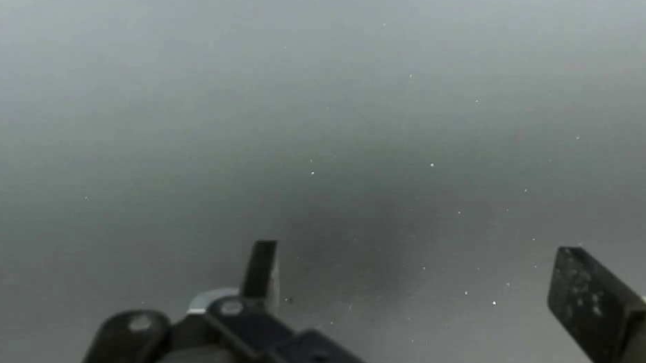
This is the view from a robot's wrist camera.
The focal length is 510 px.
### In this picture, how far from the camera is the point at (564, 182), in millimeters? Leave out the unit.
523

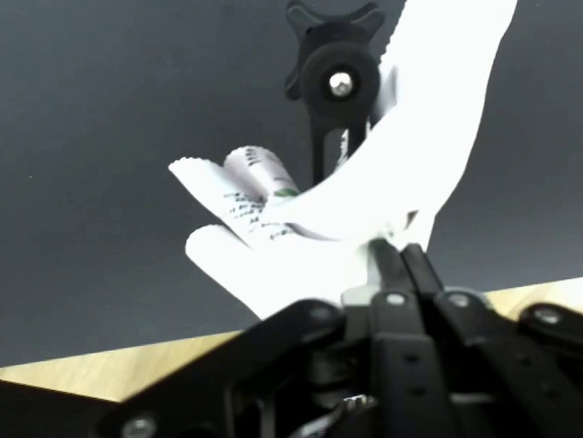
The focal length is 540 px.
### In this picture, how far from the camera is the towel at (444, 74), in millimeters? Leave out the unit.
158

